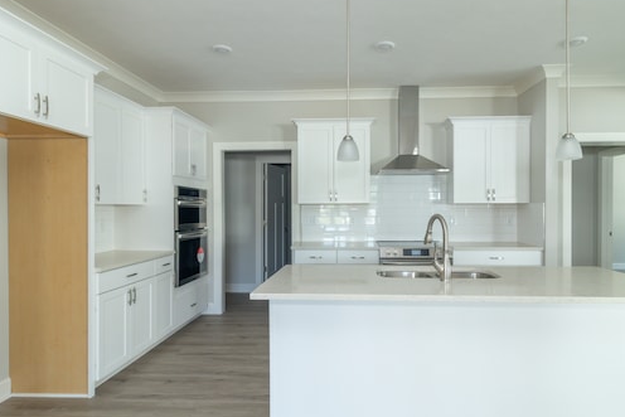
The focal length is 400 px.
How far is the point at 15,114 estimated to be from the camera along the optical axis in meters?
2.35

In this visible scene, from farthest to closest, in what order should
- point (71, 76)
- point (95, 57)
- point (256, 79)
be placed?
point (256, 79) → point (95, 57) → point (71, 76)

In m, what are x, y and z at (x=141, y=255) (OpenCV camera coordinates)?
(-1.57, 0.43, 3.82)

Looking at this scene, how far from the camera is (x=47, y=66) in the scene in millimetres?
2563

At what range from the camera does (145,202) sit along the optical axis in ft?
13.4

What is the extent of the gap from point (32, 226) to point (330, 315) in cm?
223

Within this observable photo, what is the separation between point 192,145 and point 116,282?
1.86 metres

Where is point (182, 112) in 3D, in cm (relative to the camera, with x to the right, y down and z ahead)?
(-135, -99, 429)

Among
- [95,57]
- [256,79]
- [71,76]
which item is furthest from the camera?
[256,79]

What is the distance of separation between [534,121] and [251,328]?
3.81 metres

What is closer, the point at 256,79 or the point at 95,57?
the point at 95,57

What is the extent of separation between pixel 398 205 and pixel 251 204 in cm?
250

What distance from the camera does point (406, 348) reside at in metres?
2.17

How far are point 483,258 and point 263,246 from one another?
335 cm

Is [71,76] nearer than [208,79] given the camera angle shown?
Yes

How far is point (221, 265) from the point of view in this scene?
16.6 ft

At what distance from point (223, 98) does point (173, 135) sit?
44.2 inches

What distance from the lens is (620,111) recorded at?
420 cm

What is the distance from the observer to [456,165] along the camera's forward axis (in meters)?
4.41

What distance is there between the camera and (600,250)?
6.32m

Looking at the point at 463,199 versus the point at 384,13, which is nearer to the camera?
the point at 384,13

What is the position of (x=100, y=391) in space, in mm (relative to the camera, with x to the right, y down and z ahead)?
(-1535, 1327, 3023)

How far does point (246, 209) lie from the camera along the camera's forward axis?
637cm
